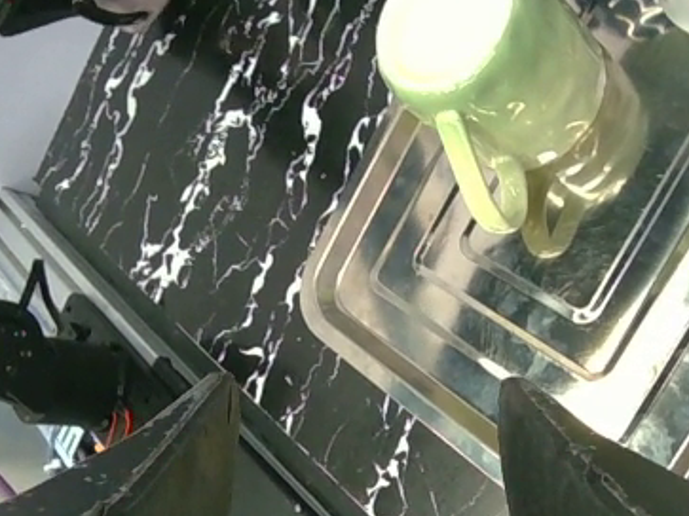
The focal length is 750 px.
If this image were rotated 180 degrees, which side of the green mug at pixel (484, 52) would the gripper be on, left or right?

right

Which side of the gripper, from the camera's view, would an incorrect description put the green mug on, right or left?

left

